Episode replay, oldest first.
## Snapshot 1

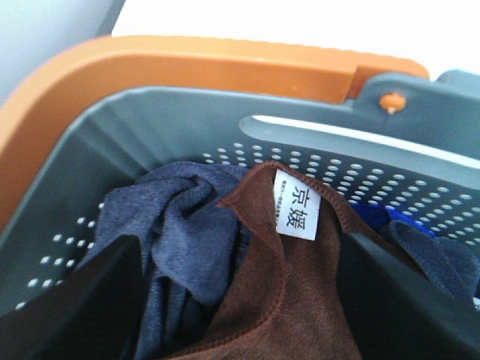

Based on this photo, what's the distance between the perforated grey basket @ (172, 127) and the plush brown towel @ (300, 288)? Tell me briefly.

Roughly 4.3 in.

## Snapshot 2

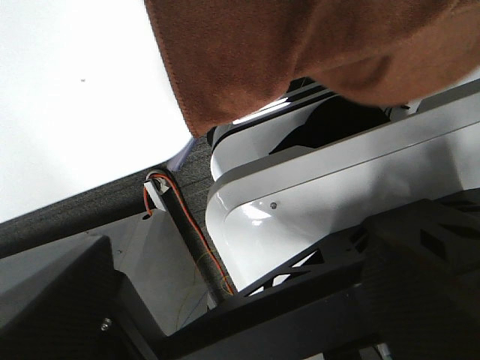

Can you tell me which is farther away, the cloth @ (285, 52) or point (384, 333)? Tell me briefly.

the cloth @ (285, 52)

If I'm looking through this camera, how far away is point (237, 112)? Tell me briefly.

Approximately 10.0 in.

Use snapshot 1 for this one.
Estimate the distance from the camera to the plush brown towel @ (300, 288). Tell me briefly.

Maybe 7.9 in.

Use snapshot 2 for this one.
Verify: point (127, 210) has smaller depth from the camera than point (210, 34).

No

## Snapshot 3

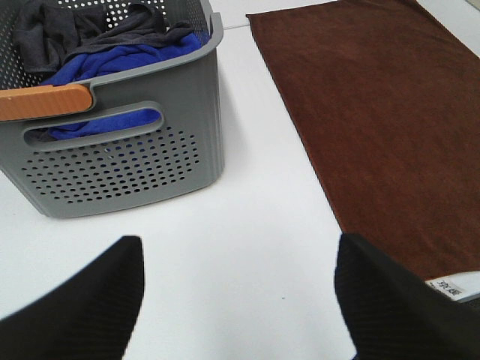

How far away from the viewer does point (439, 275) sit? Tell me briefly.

I'd say 14.6 in.

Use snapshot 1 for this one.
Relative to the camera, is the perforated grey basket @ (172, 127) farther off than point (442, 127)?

Yes

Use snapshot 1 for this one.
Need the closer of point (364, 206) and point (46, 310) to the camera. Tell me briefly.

That's point (46, 310).

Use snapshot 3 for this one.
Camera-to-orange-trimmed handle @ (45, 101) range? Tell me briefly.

11.5 in.

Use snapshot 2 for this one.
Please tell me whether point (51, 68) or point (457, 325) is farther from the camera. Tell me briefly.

Point (51, 68) is more distant.

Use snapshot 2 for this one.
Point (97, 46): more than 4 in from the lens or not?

Yes

